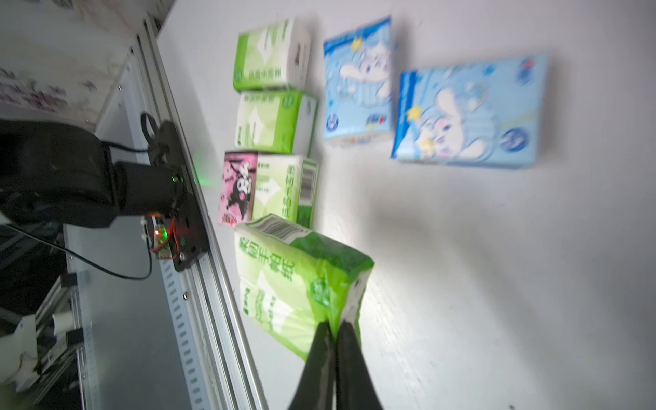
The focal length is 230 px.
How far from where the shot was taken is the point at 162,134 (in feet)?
1.018

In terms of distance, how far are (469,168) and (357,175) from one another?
7.5 cm

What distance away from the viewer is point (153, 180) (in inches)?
10.26

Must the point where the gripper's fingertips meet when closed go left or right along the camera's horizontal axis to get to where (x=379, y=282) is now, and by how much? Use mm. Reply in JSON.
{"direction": "right", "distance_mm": 38}

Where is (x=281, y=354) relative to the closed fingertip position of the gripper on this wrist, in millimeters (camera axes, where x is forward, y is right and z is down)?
(122, -45, 82)

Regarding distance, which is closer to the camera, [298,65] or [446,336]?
[446,336]

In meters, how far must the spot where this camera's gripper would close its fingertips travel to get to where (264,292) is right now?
0.033

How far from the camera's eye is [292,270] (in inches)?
3.63

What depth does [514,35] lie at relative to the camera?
13.3 centimetres

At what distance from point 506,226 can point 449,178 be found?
0.132ft

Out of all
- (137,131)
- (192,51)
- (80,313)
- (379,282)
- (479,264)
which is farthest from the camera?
(80,313)

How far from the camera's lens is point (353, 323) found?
92 millimetres

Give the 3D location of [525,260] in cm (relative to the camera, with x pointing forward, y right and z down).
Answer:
(12.9, 11.1, 3.0)

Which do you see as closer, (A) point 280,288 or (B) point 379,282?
(A) point 280,288

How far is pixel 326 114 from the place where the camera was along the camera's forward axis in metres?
0.165

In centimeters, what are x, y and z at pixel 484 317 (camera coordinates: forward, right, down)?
(13.8, 9.4, 6.3)

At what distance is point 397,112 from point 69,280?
76.1cm

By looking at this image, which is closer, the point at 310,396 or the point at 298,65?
the point at 310,396

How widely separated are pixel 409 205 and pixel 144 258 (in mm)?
403

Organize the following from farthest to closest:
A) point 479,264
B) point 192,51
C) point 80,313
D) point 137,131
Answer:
point 80,313, point 137,131, point 192,51, point 479,264

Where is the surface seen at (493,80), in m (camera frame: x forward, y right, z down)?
(0.115, 0.083, -0.058)

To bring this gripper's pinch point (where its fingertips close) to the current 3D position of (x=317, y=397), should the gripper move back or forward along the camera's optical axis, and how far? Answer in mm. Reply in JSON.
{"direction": "back", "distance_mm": 36}

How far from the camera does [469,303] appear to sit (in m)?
0.142

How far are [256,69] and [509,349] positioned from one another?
25.9 centimetres

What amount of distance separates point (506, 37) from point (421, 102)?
62mm

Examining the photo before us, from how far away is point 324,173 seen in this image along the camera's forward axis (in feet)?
0.644

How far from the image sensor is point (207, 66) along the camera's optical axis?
11.15 inches
